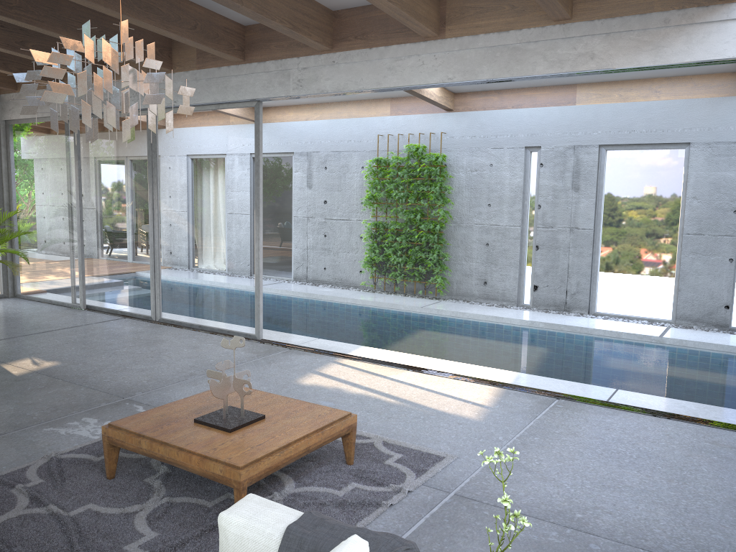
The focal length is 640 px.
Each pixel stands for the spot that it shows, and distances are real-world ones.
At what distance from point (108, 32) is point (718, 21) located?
582cm

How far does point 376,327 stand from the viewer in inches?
340

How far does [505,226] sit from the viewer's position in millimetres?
10020

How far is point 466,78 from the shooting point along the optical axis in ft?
18.5

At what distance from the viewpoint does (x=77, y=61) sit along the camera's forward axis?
2878 millimetres

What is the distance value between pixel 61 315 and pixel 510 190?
6786 mm

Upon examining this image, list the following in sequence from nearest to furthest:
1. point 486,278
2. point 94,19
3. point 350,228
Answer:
point 94,19, point 486,278, point 350,228

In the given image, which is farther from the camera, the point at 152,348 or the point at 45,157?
the point at 45,157

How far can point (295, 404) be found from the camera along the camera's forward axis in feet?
13.6

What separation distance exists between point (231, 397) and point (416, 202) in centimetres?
684

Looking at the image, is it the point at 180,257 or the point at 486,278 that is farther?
the point at 486,278

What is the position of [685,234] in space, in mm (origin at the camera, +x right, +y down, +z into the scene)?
(4314, -562, 8664)

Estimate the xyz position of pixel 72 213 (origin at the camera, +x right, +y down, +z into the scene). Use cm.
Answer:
(-421, -90, 908)

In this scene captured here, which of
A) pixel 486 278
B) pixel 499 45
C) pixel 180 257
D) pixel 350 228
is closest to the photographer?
pixel 499 45

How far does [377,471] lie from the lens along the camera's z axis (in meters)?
3.94

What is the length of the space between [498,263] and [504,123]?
2.17 m

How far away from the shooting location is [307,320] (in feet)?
29.6

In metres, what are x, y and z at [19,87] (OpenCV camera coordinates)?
(-5.10, -2.77, 9.34)

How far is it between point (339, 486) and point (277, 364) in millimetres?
2827

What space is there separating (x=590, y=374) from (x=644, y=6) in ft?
11.5

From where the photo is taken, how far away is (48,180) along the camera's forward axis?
931 cm

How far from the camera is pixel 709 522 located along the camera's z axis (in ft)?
11.3

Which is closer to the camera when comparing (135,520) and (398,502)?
(135,520)
